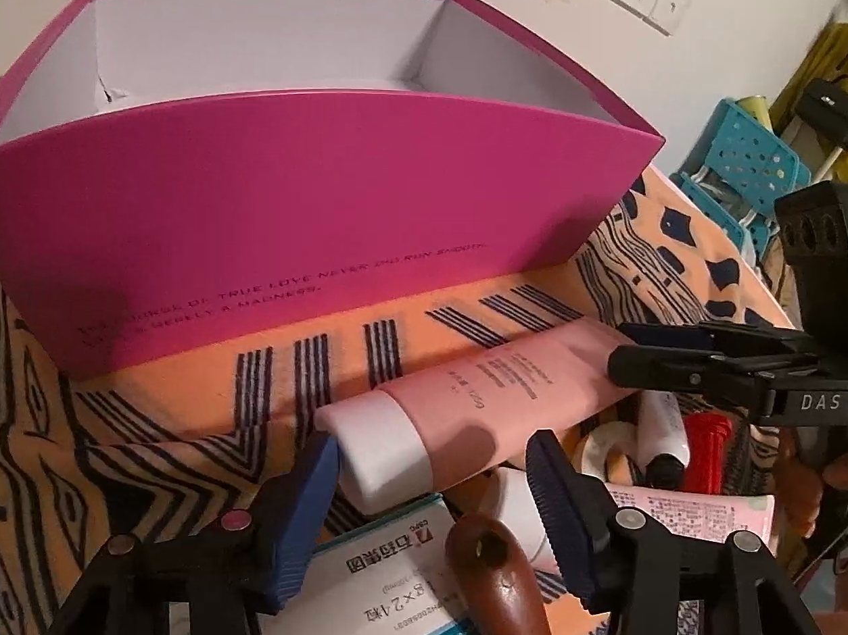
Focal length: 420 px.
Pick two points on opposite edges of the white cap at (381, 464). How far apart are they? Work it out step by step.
Physical span: about 3.7 cm
Edge pixels: (354, 396), (397, 504)
Apparent span = sqrt((397 - 354)^2 + (504 - 396)^2) = 116 px
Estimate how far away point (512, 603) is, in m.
0.098
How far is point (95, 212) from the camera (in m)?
0.077
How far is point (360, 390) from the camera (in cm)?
16.3
